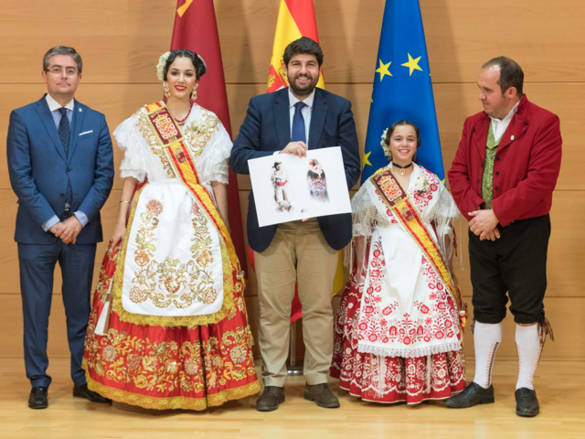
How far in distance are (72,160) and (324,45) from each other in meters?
1.54

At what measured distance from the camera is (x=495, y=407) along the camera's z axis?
3.11 metres

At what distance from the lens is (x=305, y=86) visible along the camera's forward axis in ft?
9.83

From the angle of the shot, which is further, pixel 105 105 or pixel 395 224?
pixel 105 105

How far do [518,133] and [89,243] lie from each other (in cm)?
191

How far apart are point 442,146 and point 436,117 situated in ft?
0.97

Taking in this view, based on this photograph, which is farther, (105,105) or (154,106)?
(105,105)

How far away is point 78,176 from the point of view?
10.2 ft

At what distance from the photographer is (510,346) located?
3938 millimetres

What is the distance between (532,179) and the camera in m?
2.86

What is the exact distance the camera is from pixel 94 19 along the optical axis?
3.84 metres

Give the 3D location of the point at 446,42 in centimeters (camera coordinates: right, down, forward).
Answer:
(83, -96, 384)

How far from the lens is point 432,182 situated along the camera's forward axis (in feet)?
10.6

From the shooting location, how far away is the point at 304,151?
9.42 feet

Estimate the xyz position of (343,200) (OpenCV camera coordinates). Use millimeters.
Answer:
(206, -76, 2874)

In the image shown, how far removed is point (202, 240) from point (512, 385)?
170 centimetres

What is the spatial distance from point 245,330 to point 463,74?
189 centimetres

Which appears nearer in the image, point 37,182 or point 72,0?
point 37,182

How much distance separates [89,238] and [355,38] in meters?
1.79

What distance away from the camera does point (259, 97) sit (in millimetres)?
3098

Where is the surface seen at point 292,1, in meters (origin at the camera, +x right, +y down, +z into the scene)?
(0.00, -1.09, 3.53)
